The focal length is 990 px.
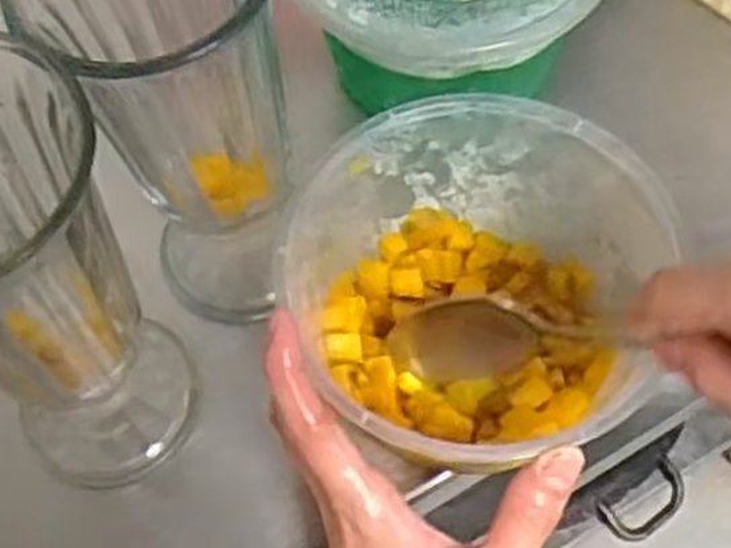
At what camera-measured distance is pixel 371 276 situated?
427mm

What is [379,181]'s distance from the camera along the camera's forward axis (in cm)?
40.8

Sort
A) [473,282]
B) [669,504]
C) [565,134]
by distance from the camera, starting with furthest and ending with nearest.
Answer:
1. [669,504]
2. [473,282]
3. [565,134]

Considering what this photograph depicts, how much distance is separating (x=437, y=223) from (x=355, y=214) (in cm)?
4.5

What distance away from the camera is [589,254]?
415 millimetres

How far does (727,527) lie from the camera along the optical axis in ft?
4.04

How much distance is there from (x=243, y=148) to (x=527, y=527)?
0.22 metres

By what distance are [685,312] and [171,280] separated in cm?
24.7

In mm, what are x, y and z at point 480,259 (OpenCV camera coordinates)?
(50, -6, 435)

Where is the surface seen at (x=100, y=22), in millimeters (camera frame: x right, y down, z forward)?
(-122, -116, 453)

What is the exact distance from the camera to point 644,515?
111.6 centimetres

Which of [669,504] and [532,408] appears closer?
[532,408]

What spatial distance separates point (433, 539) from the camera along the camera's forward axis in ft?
1.10

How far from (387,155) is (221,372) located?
0.12m

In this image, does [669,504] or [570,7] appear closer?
[570,7]

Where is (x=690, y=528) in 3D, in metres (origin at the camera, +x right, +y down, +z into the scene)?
(0.400, 0.314, 1.242)

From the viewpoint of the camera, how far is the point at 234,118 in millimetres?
445

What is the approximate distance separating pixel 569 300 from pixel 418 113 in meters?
0.10

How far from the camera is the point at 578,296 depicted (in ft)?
1.38

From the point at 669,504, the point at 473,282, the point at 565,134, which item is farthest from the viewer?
the point at 669,504

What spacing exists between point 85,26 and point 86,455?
0.631 feet

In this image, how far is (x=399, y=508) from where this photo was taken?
339mm

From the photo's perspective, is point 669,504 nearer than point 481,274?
No
